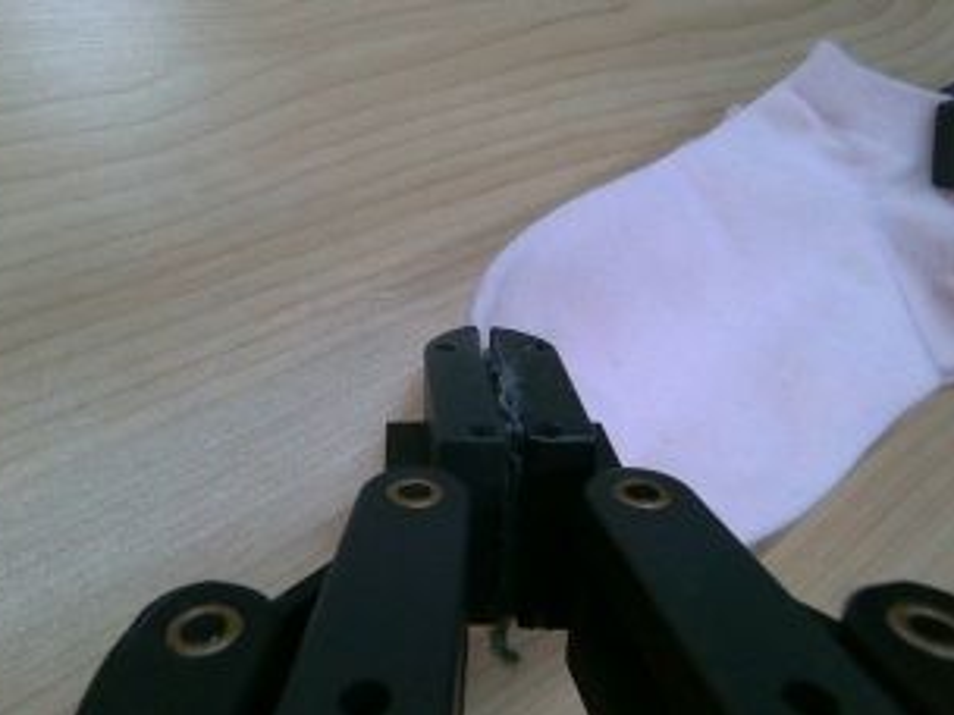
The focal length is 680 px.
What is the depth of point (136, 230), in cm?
13.3
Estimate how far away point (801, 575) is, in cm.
13.0
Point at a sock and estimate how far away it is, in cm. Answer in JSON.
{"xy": [761, 290], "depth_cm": 16.5}
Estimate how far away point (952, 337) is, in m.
0.18
